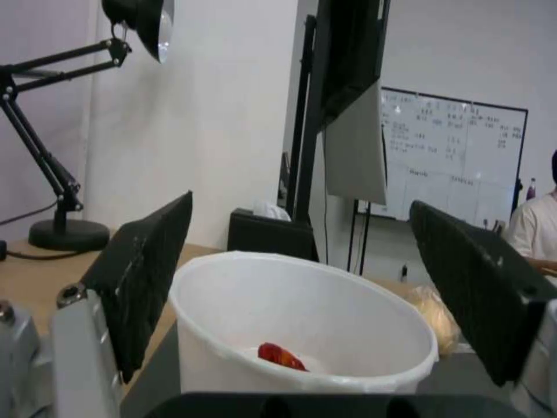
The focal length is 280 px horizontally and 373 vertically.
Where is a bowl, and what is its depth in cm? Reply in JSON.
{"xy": [301, 325], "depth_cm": 34.8}
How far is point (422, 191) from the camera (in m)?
2.79
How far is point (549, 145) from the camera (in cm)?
281.4
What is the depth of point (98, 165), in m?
0.77
